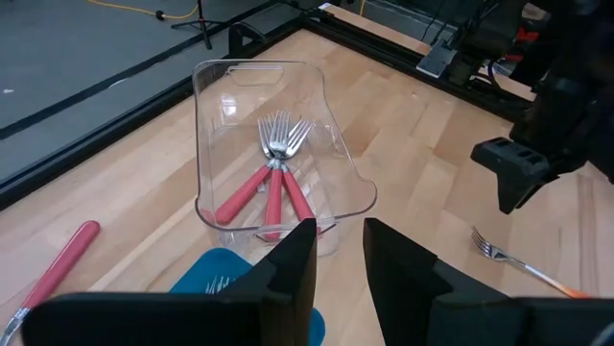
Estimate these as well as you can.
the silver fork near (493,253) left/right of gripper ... right
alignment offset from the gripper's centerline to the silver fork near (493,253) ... right: 22.9 cm, down: 17.7 cm
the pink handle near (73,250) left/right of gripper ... left
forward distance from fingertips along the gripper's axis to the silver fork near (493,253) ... 24.9 cm
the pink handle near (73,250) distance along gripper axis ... 17.6 cm
